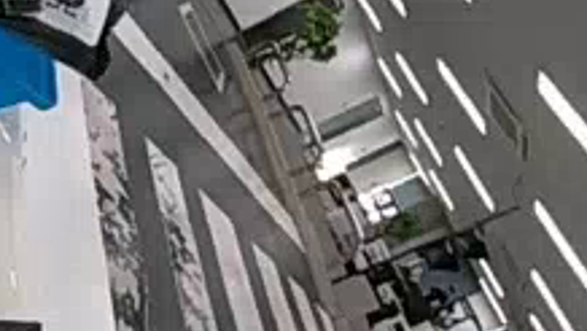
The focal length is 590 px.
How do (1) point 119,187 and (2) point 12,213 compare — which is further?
(1) point 119,187

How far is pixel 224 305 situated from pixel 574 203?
3.718 metres

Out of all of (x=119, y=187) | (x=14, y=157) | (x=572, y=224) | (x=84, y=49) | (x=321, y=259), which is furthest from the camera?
(x=321, y=259)

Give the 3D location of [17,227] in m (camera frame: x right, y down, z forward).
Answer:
(-0.270, 0.060, 0.552)

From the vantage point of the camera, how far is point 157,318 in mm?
2526

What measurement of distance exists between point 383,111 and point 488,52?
3179 millimetres

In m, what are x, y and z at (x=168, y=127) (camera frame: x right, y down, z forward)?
(-0.893, -0.268, 4.085)

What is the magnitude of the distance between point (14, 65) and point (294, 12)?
323.63 inches

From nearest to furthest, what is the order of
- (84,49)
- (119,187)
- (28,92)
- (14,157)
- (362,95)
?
(84,49) → (28,92) → (14,157) → (119,187) → (362,95)

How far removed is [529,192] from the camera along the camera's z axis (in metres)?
6.767

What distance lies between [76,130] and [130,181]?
222.3cm

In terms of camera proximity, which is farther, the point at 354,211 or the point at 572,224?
the point at 354,211

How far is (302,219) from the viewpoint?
745.3 centimetres

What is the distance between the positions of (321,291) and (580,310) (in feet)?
10.182

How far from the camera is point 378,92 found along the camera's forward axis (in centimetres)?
892.2

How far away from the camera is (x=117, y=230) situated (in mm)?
2546

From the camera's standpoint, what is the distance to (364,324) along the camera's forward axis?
24.812 ft

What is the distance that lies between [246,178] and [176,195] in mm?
2393

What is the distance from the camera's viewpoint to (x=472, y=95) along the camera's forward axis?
280.40 inches

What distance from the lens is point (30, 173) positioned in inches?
24.25

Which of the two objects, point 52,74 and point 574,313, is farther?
point 574,313

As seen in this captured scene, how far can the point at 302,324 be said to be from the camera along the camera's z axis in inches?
203.90

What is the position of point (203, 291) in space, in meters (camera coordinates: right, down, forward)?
(-0.504, 0.696, 3.206)
